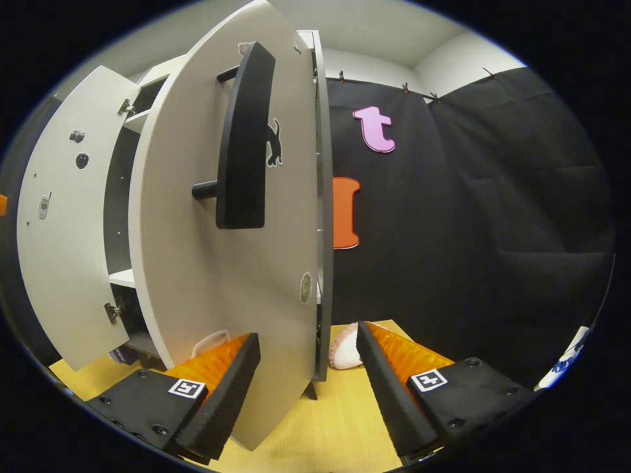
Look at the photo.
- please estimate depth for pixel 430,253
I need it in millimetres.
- 789 mm
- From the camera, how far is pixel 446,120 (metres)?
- 0.774 m
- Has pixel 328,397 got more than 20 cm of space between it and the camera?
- Yes
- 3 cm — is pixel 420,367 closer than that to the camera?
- No
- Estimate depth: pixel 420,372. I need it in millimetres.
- 70 mm
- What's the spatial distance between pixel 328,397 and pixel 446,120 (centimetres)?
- 135.7 cm
